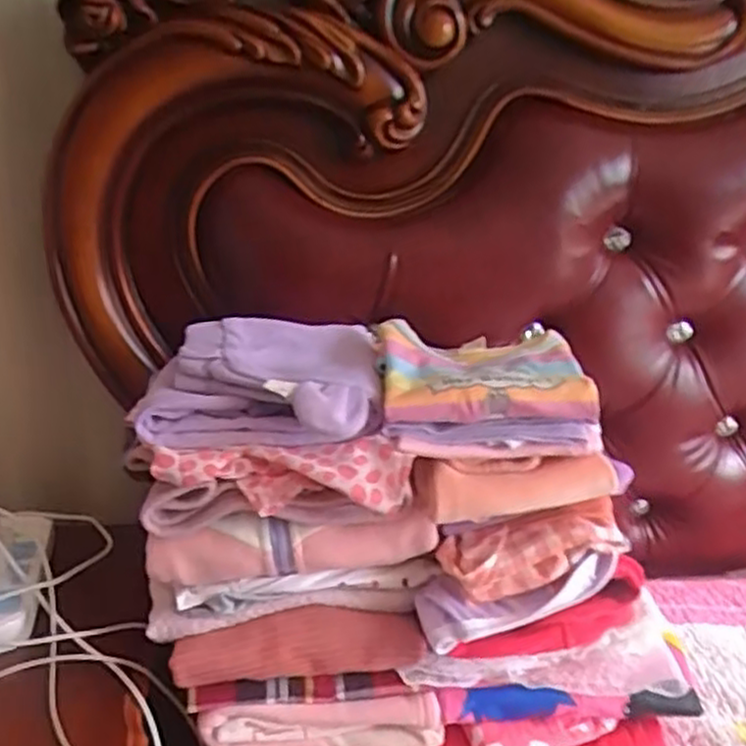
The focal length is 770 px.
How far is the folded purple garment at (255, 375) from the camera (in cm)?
65.3
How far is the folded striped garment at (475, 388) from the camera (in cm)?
65.9
